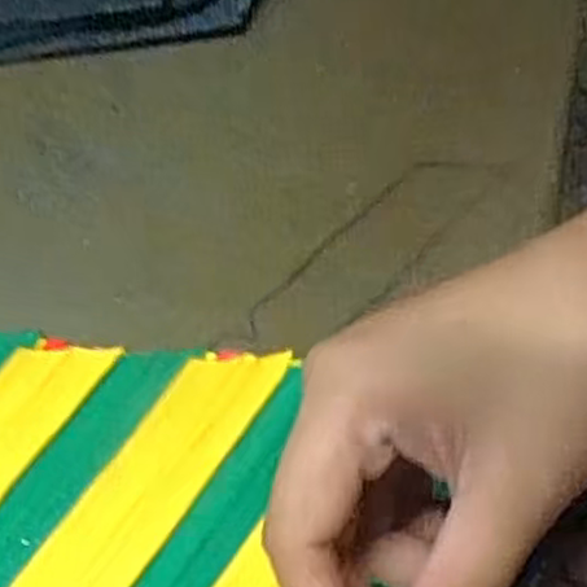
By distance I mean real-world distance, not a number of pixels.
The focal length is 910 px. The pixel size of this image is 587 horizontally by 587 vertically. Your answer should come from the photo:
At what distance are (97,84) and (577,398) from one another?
0.255 metres

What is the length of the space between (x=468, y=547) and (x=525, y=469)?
2.2cm

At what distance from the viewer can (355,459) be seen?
0.197 m

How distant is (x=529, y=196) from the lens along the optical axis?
0.342 meters

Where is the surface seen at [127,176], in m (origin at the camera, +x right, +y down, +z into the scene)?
(-0.065, -0.045, 0.362)

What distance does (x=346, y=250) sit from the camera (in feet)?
1.107

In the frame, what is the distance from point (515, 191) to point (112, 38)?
0.176 meters

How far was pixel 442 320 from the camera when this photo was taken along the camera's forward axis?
20.3 cm

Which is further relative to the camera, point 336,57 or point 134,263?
point 336,57

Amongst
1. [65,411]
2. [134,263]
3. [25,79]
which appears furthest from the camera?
[25,79]

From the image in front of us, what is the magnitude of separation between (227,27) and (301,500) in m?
0.249

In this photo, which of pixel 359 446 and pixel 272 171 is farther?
pixel 272 171

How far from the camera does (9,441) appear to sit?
0.298 m

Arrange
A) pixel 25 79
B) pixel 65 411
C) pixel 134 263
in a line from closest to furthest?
pixel 65 411
pixel 134 263
pixel 25 79

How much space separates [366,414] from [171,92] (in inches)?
8.70

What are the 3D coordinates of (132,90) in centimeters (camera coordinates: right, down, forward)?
(-6.6, -8.2, 38.1)

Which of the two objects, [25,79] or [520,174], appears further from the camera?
[25,79]

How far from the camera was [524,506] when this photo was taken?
19.8cm

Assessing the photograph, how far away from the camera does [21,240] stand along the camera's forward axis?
0.347 meters

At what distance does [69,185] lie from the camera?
361 mm

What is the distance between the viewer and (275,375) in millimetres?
309

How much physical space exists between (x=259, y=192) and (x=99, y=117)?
7.5 cm

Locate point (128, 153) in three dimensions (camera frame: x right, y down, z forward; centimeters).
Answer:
(-6.6, -5.4, 36.7)
